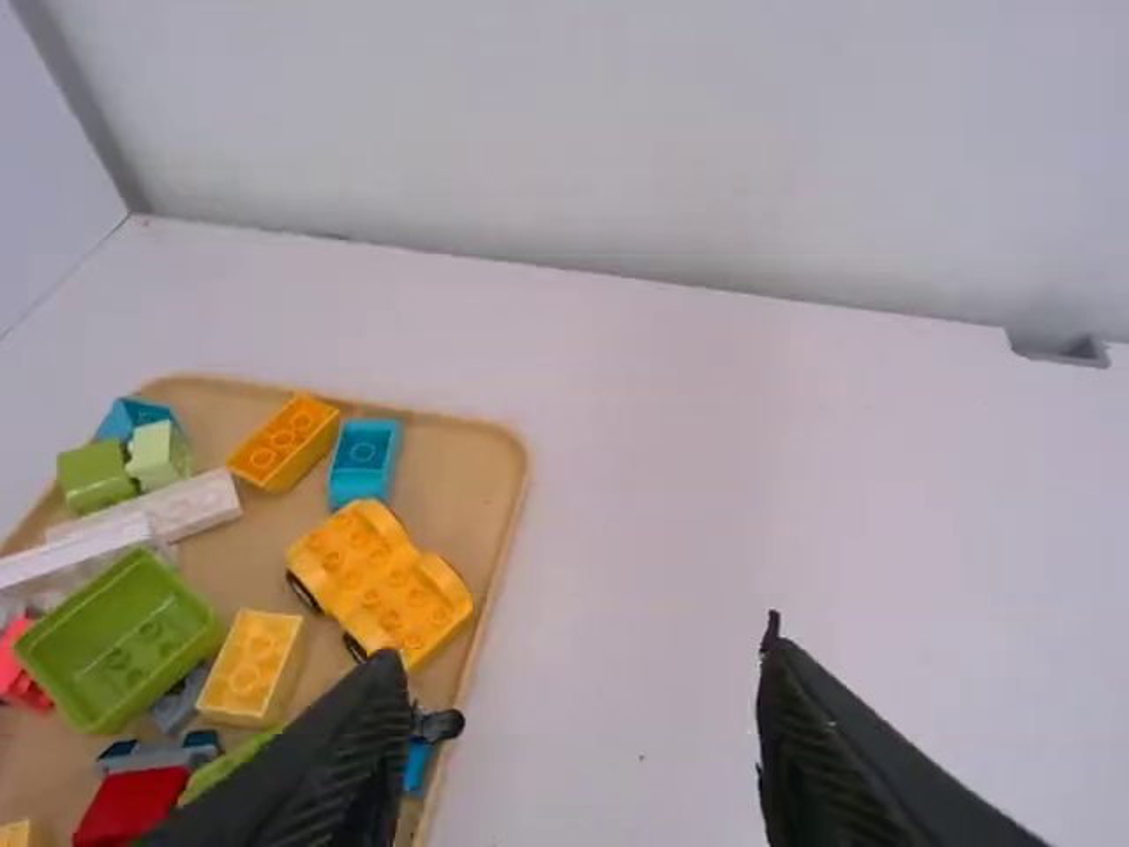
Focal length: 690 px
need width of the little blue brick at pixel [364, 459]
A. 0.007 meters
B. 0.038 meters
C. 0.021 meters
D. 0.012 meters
B
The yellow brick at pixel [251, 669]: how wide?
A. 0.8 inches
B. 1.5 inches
B
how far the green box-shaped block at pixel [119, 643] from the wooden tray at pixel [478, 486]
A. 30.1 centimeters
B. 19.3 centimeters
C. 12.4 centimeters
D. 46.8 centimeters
B
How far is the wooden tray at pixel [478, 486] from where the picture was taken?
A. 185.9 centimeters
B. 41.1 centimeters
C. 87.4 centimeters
B
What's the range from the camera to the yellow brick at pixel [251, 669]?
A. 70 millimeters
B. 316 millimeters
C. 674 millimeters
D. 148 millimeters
B
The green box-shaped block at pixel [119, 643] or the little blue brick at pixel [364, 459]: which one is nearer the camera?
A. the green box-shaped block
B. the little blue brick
A
